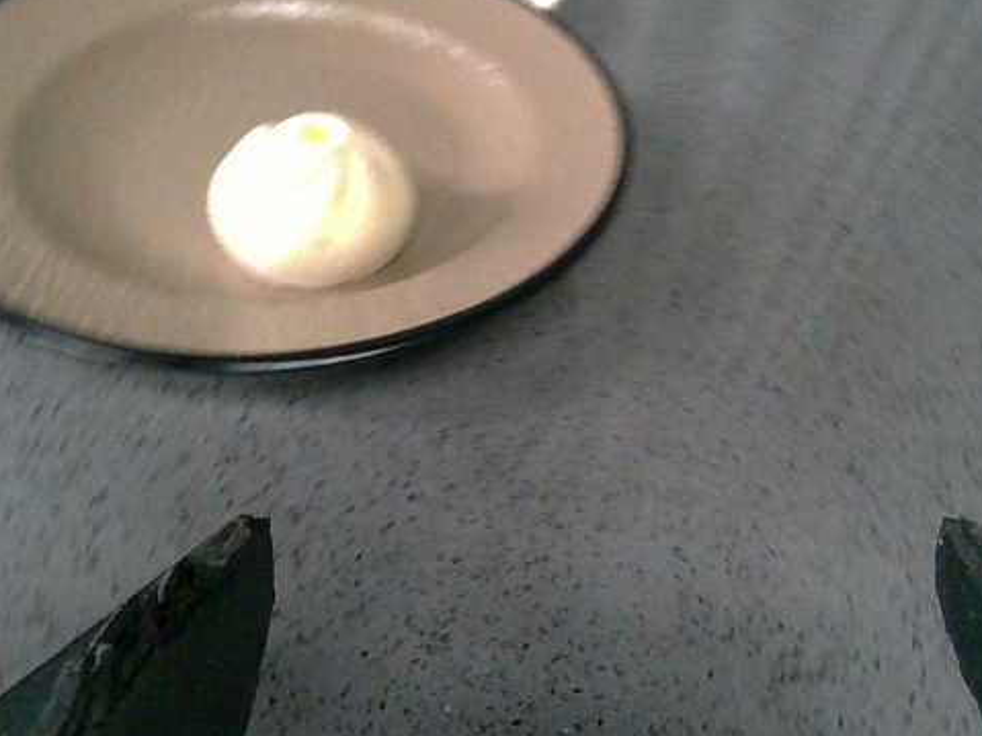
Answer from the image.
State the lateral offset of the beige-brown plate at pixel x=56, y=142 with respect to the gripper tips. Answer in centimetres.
15.3 cm left, approximately.

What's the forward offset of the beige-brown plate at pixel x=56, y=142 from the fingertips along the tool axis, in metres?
0.175 m along the approach axis.

